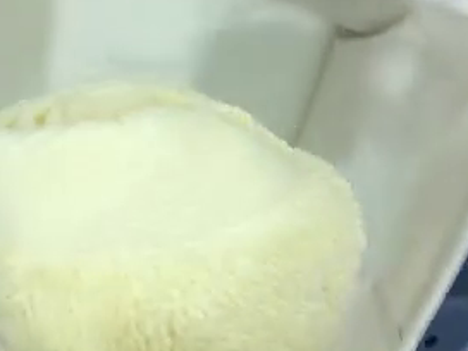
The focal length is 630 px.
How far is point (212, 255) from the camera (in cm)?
8.8
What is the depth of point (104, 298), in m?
0.087
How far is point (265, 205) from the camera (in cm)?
9.4
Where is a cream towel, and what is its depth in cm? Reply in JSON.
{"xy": [169, 253], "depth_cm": 8.7}
